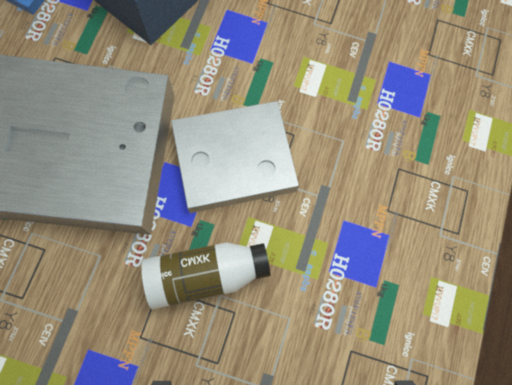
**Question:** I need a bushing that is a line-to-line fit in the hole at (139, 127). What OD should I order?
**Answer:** 0.4 inches

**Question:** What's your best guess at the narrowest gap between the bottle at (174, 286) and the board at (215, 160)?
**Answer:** 1.5 inches

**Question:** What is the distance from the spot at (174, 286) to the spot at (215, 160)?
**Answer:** 4.9 inches

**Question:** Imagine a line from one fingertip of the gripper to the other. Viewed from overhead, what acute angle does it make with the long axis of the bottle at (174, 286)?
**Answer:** 12 deg

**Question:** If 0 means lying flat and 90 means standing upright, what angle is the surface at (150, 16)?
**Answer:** 90 deg

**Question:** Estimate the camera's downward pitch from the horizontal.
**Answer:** 74 deg

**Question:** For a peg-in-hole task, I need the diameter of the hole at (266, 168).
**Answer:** 0.7 inches

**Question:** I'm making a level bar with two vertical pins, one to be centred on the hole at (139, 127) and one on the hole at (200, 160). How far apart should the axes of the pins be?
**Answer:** 2.3 inches

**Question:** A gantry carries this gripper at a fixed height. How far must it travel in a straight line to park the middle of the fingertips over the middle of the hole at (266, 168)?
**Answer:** 6.4 inches

